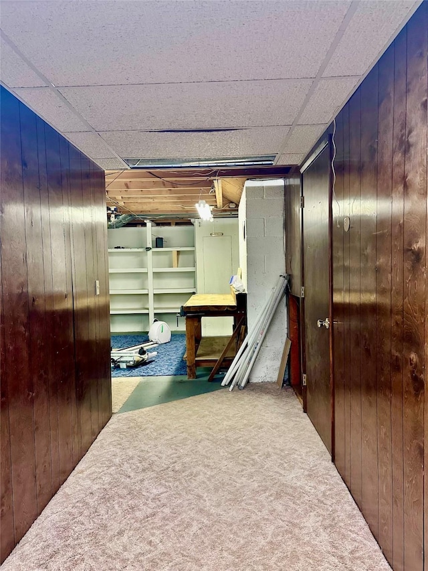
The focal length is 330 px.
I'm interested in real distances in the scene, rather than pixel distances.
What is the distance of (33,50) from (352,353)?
2.04m

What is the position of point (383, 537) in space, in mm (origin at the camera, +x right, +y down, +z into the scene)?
(766, 1139, 1473)

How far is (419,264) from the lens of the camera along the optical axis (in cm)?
113

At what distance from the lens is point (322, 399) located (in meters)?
2.46

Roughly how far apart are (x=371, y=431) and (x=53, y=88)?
2232 millimetres

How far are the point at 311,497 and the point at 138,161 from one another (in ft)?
8.78

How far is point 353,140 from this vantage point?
1718mm

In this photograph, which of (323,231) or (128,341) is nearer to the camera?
(323,231)

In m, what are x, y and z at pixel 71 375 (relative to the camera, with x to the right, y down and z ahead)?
(-0.97, 0.61, 2.21)

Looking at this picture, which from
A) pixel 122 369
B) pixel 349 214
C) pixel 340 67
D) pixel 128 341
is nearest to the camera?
pixel 340 67

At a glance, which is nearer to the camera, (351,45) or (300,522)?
(351,45)

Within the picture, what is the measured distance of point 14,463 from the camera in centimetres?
156

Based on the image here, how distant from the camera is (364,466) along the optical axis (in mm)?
1669

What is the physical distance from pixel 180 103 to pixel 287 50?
0.62 meters

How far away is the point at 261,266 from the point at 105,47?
287cm

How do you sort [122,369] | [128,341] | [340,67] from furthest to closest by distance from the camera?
[128,341] → [122,369] → [340,67]

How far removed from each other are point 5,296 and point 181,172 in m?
2.82

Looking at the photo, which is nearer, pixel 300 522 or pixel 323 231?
pixel 300 522

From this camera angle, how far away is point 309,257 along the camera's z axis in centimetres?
274

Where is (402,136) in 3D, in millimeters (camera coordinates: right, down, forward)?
(709, -560, 1225)

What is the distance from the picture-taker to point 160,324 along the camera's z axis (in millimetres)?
6059

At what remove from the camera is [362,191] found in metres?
1.60

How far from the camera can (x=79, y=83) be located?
151cm
